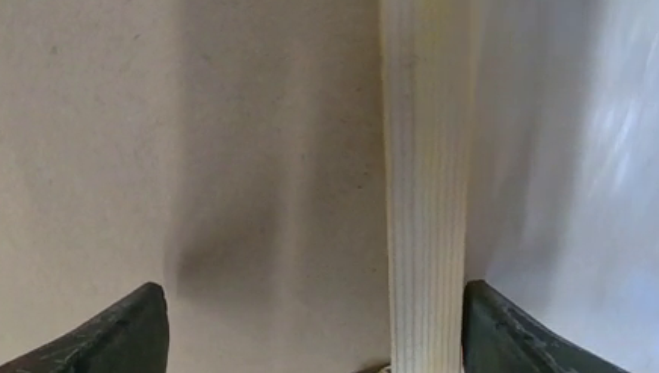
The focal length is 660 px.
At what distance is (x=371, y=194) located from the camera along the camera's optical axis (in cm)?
14.3

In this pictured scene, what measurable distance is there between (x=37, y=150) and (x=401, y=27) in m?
0.09

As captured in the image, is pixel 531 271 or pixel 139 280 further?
pixel 139 280

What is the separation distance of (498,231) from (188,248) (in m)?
0.07

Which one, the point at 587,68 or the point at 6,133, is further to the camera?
the point at 6,133

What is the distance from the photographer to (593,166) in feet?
0.43

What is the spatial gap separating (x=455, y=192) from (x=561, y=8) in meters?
0.04

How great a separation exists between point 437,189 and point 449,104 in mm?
19

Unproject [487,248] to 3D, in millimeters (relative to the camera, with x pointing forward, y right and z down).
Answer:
(144, 35, 14)

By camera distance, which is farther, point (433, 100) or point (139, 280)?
point (139, 280)

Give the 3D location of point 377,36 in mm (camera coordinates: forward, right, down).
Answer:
(128, 9, -29)

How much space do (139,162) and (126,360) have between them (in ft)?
0.18

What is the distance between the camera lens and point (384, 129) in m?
0.13

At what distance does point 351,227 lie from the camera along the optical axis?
0.15 meters

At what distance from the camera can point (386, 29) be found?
12.5 cm

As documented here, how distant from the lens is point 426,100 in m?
0.13

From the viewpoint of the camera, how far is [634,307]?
14.5 cm

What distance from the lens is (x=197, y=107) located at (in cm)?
14.1

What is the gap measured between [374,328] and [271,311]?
0.03 m

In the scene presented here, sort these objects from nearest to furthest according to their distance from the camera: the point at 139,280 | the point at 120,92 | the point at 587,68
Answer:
the point at 587,68 < the point at 120,92 < the point at 139,280

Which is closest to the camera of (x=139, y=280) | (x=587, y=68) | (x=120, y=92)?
(x=587, y=68)

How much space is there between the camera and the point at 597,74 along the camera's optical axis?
0.12 metres

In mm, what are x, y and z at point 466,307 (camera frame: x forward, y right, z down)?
(135, 28, 25)
